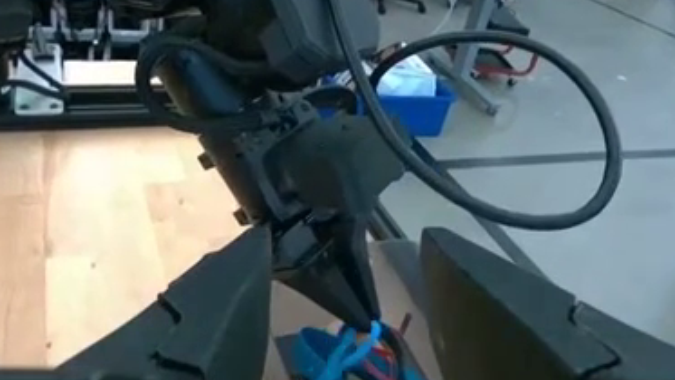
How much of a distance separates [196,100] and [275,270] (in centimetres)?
10.4

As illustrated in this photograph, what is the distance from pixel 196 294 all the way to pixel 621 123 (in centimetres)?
346.3

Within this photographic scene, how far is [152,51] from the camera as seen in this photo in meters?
0.320

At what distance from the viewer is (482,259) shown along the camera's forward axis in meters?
0.092

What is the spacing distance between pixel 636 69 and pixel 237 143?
4.238 meters

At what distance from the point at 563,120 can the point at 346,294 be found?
9.842 ft

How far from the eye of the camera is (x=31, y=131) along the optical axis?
2.020 ft

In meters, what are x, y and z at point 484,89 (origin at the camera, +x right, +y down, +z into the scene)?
(0.777, -0.542, 3.191)

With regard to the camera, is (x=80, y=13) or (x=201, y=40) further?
(x=80, y=13)

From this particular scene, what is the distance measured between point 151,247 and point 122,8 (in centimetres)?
25.5

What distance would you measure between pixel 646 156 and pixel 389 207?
4.930 ft

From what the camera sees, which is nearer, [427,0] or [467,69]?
[467,69]

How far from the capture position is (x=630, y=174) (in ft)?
8.887

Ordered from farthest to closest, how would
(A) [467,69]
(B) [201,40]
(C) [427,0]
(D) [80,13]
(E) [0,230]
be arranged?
1. (C) [427,0]
2. (A) [467,69]
3. (D) [80,13]
4. (E) [0,230]
5. (B) [201,40]

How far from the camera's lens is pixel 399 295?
479mm

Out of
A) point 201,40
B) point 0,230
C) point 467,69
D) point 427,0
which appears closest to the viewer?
point 201,40

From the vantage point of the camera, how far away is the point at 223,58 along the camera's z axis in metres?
0.296

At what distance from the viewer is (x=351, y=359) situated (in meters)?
0.409

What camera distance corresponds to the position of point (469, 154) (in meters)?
2.592

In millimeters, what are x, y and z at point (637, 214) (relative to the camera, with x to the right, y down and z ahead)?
(1184, 92, 2436)

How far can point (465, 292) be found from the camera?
0.087 metres

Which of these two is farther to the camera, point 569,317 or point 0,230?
point 0,230

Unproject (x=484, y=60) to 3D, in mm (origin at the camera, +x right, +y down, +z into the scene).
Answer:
(816, -732, 3338)
